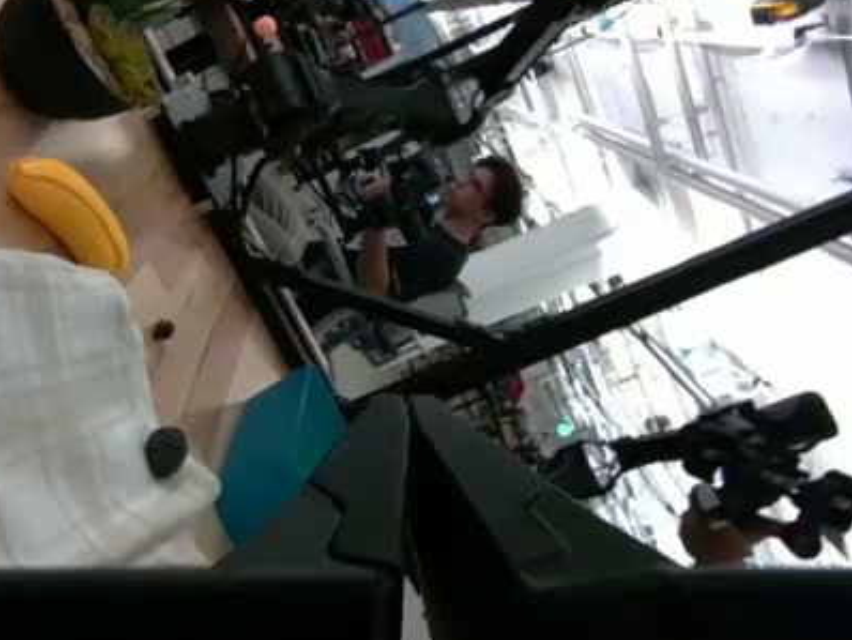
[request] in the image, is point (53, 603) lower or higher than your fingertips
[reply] Point (53, 603) is lower in the image.
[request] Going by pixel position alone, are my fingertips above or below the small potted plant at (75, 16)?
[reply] In the shot, the fingertips are below the small potted plant at (75, 16).
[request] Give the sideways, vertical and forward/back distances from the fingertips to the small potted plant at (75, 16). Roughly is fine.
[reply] Should be 192 millimetres left, 83 millimetres up and 389 millimetres forward.
